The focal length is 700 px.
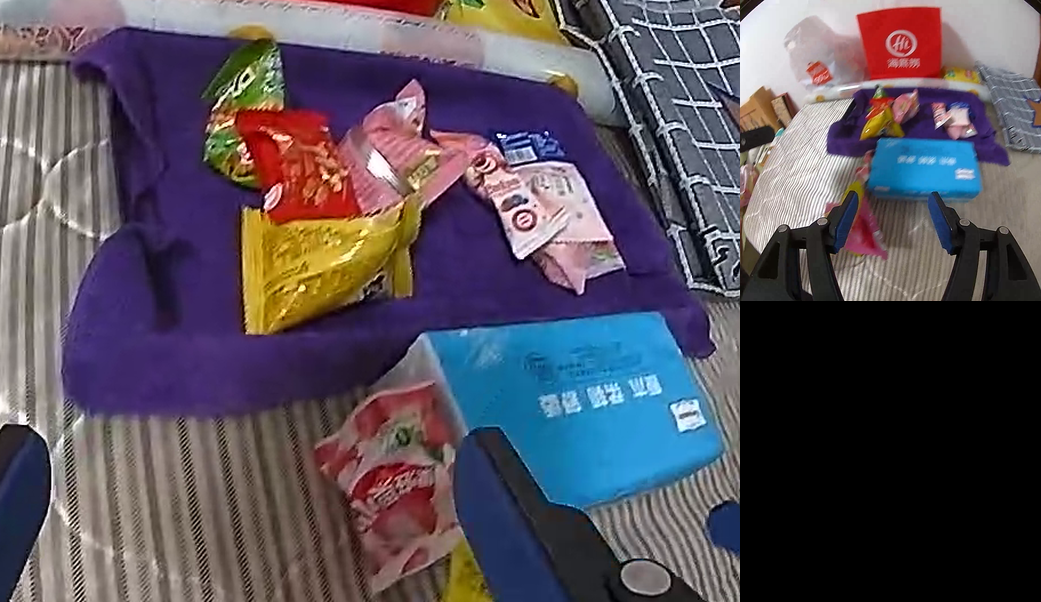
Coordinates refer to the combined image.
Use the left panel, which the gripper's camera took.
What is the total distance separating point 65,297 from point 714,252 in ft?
1.362

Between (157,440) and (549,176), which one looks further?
(549,176)

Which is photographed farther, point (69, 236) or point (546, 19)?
point (546, 19)

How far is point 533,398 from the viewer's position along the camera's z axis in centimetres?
27.8

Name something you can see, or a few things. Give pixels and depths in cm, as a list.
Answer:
- purple cloth (148, 285): 26.9 cm
- blue box (590, 399): 29.0 cm
- pink-red snack pack (389, 479): 25.7 cm

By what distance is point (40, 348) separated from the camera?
0.892 ft

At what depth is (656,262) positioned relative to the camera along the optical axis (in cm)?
41.9

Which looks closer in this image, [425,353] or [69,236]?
[425,353]

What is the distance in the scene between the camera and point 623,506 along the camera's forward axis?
343 mm

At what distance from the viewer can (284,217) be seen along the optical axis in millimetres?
313

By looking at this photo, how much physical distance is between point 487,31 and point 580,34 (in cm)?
12.2

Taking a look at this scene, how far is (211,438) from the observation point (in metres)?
0.281

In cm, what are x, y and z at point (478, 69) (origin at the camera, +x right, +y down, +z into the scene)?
(7.9, -15.8, 46.5)

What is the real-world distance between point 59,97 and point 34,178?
0.065 meters

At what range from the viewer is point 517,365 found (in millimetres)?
285

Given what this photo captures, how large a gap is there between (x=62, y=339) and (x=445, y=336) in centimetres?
16.1

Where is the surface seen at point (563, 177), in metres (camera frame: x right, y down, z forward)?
(0.121, -0.074, 0.419)

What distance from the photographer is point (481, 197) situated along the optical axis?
0.432 m
